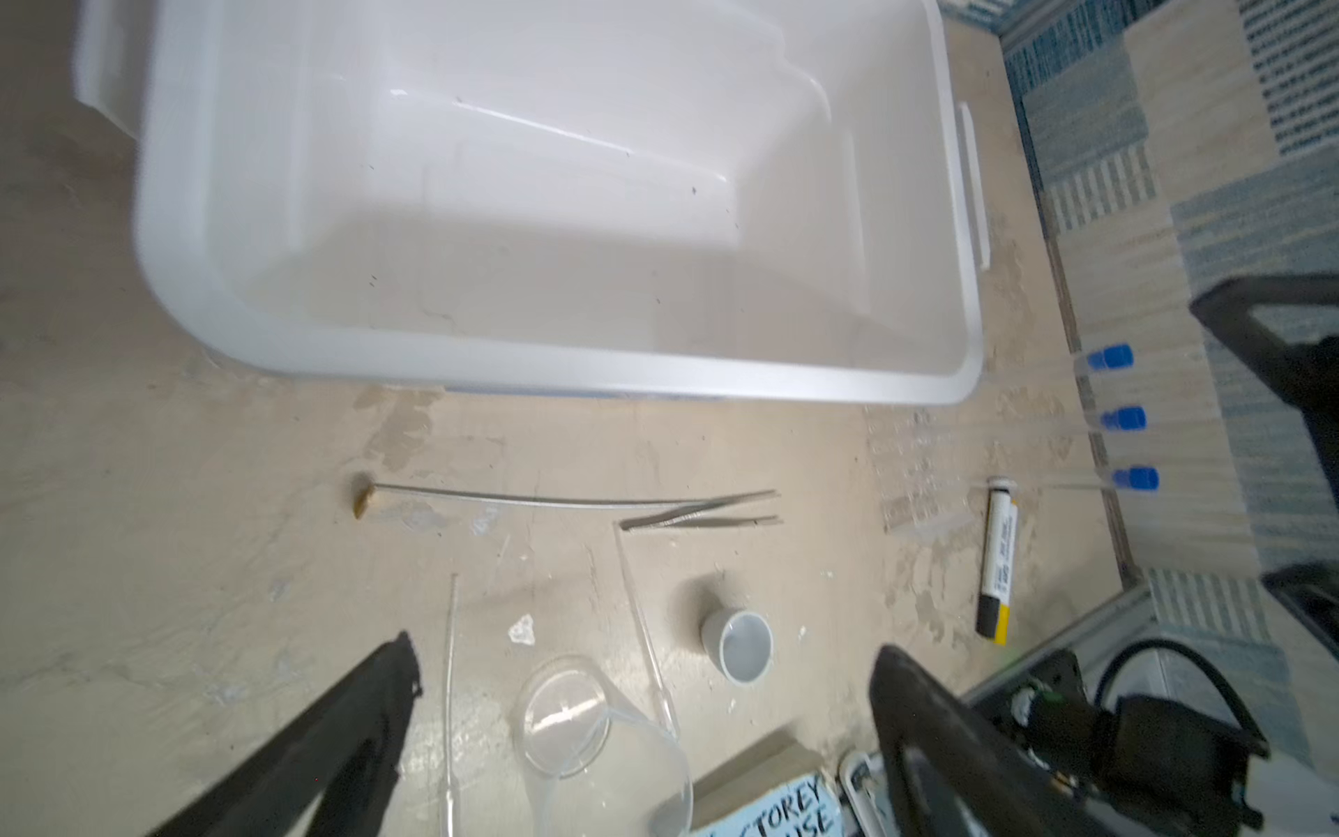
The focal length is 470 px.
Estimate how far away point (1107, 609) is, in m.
0.57
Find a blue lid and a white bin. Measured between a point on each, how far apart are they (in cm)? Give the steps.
Blue lid: pixel (1118, 361), depth ~ 32.0 cm
White bin: pixel (509, 196), depth ~ 32.5 cm
Gap across the image ~ 43.2 cm
Depth gap = 32.5 - 32.0 = 0.5 cm
Straight-line distance = sqrt(gap across the image**2 + depth gap**2) = sqrt(43.2**2 + 0.5**2) = 43.2 cm
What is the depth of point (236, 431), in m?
0.25
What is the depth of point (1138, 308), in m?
0.59
